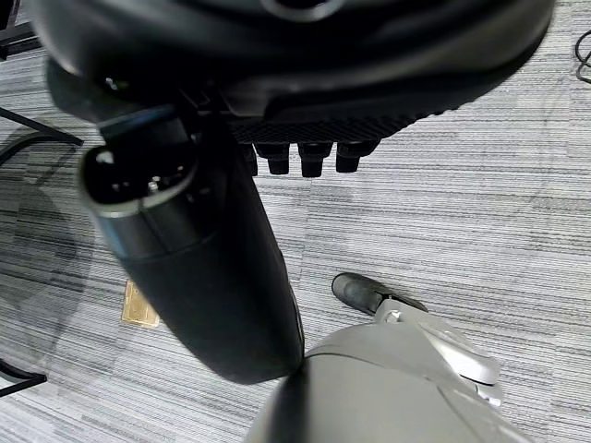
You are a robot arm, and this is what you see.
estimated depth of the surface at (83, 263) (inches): 31.3
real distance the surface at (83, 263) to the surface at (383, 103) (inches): 38.3
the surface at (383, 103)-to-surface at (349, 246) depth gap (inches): 21.8
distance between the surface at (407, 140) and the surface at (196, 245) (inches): 25.2
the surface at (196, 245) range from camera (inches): 2.1
